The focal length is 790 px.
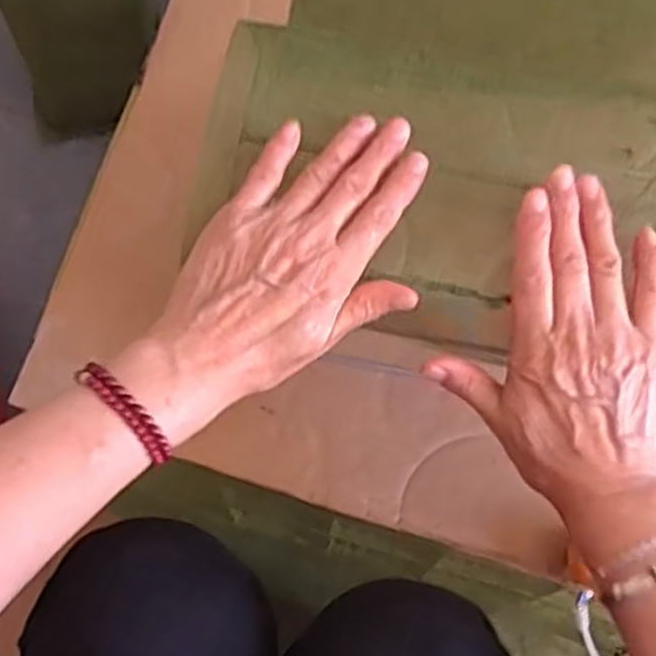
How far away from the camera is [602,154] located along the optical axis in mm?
609

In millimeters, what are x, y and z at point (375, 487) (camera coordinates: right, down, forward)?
(31, 107, 512)

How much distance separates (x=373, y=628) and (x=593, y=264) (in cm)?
21.2

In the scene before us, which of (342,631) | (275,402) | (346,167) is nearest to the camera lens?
(342,631)

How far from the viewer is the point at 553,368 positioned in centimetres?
40.1

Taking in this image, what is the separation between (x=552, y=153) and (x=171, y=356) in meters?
0.35

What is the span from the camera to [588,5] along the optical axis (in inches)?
26.06

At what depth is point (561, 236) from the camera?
1.343ft

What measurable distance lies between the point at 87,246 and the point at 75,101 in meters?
0.46

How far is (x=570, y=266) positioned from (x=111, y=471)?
244 mm

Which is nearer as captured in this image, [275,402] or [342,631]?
[342,631]

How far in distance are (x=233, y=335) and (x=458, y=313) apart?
0.389 feet

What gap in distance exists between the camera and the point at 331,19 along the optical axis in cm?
63.2

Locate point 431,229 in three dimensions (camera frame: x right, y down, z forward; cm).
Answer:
(7.3, -6.5, 58.9)

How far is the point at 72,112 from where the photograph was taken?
1.00 m

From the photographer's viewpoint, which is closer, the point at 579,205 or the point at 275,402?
the point at 579,205

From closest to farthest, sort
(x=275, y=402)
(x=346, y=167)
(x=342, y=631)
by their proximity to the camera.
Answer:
(x=342, y=631)
(x=346, y=167)
(x=275, y=402)

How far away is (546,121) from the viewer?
617 mm

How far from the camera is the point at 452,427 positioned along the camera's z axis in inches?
20.70

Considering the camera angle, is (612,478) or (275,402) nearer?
(612,478)

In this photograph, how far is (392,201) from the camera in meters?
0.42

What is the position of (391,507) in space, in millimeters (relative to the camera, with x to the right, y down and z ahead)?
(42, 119, 507)

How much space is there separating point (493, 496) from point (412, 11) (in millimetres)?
365
